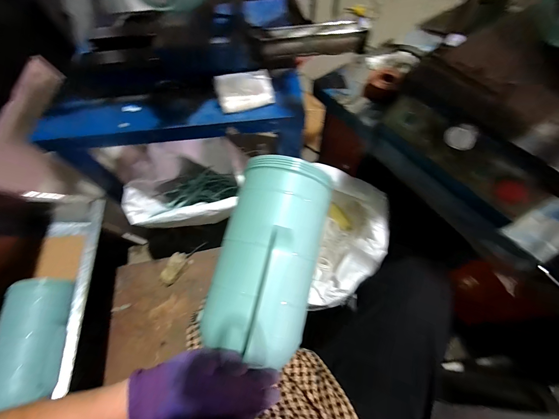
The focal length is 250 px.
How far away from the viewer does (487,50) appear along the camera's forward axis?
0.559 meters

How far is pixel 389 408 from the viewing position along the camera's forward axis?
0.387 m

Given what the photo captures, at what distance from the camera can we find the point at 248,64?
0.574 m

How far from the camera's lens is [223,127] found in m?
0.581

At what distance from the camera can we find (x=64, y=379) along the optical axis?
570 millimetres

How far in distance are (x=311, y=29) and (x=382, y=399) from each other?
786mm

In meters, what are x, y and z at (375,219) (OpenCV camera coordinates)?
(0.248, 0.025, 0.633)

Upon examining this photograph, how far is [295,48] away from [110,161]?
0.922 m

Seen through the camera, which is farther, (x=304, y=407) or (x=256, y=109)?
(x=256, y=109)

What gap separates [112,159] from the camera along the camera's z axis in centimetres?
108.1

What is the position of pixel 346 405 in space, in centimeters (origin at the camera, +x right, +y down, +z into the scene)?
(10.4, 30.5, 38.1)

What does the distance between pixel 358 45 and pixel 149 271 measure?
102.8 cm

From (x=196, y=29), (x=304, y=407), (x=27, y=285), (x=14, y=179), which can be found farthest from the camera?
(x=14, y=179)

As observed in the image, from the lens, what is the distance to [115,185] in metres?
0.797

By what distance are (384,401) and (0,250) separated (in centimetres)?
115.7

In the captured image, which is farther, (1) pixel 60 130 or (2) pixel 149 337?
(2) pixel 149 337

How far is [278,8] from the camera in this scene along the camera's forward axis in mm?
821

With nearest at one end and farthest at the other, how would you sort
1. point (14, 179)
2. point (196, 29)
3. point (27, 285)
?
point (196, 29), point (27, 285), point (14, 179)

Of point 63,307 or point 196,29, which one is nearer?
point 196,29

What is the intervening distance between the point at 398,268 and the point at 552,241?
0.321 m

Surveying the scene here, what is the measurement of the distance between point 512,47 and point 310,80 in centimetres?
47.7

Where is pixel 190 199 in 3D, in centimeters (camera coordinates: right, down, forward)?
(-32.4, -3.7, 89.5)

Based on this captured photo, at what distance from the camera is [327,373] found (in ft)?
1.400
